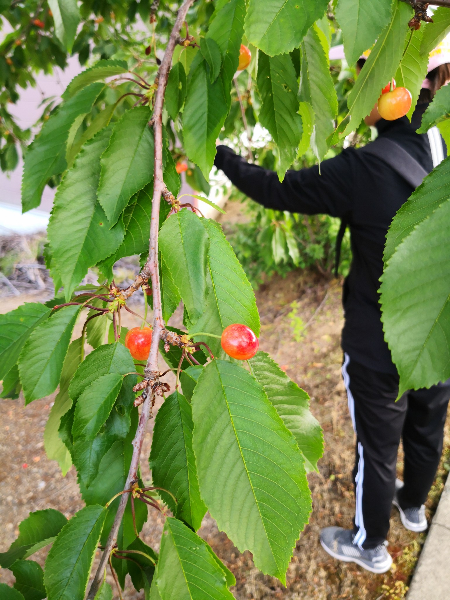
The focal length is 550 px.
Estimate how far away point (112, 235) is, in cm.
85.5
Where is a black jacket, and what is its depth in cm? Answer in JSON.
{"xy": [353, 203], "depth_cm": 161.4}
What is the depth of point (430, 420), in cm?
173.8
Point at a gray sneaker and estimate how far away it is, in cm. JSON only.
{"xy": [353, 551], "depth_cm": 183.7}
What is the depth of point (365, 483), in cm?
172.5
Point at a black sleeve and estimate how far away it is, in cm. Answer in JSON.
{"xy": [294, 184], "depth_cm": 168.8}
